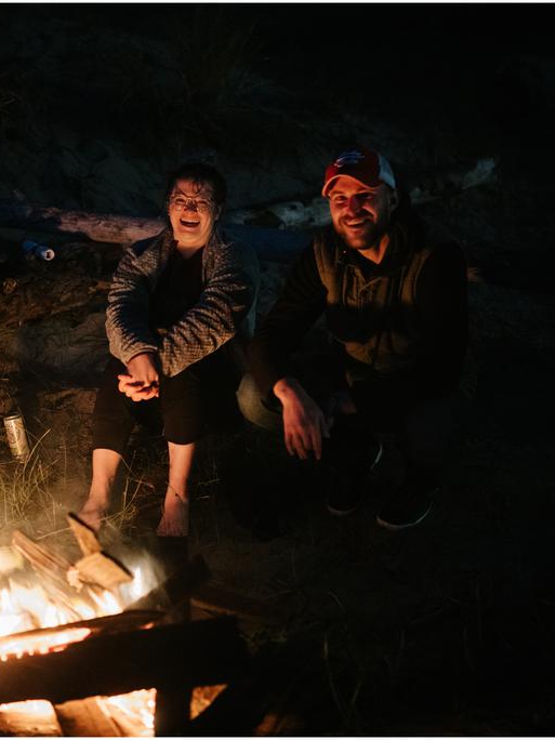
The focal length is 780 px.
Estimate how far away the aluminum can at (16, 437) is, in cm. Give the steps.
Opposite edges: (12, 414), (22, 461)
True span ≈ 24.9 cm
Apparent span = √((22 - 12)² + (461 - 414)²) = 48 px
Distance = focal length · true span / apparent span = 780 · 24.9 / 48 = 404.6 cm
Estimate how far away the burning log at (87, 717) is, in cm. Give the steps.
Opposite edges: (52, 706), (123, 735)
True span ≈ 25.6 cm
Apparent span = √((123 - 52)² + (735 - 706)²) = 77 px
Distance = focal length · true span / apparent span = 780 · 25.6 / 77 = 259.3 cm
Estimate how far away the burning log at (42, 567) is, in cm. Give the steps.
Opposite edges: (13, 531), (77, 616)
True span ≈ 43.3 cm
Apparent span = √((77 - 13)² + (616 - 531)²) = 106 px
Distance = focal length · true span / apparent span = 780 · 43.3 / 106 = 318.6 cm
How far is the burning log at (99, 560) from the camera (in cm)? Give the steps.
Opposite edges: (68, 513), (129, 583)
True span ≈ 35.7 cm
Apparent span = √((129 - 68)² + (583 - 513)²) = 93 px
Distance = focal length · true span / apparent span = 780 · 35.7 / 93 = 299.4 cm
